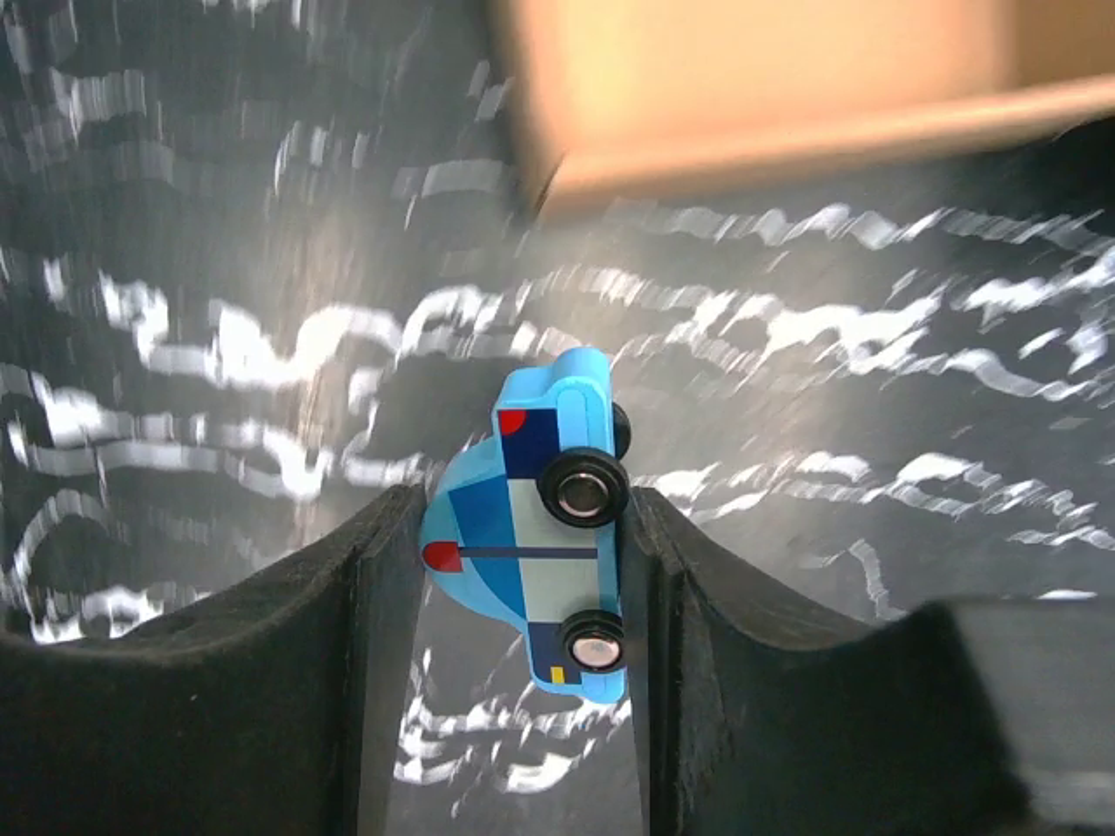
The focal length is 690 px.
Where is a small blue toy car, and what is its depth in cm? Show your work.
Position in the image: (525, 509)
Edges: (424, 521), (614, 525)
Span in pixels = sqrt((614 - 424)**2 + (525 - 521)**2) = 190 px
Real span ~ 3.8 cm
Distance = focal length * real span / span in pixels = 690 * 3.8 / 190 = 13.8 cm
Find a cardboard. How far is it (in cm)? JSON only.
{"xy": [640, 96], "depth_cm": 23.0}
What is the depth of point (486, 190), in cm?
23.3
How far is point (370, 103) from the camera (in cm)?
22.5
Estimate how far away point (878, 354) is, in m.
0.255
